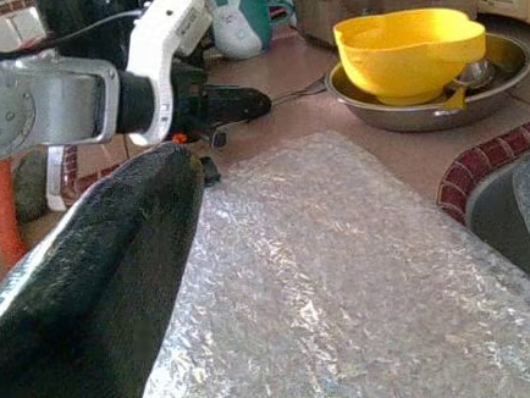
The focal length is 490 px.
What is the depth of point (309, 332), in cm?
20.4
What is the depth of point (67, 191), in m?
0.409
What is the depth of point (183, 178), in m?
0.087
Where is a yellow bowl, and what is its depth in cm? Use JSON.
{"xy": [399, 57], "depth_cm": 36.6}
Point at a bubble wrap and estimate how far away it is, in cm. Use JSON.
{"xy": [341, 309], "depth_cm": 21.1}
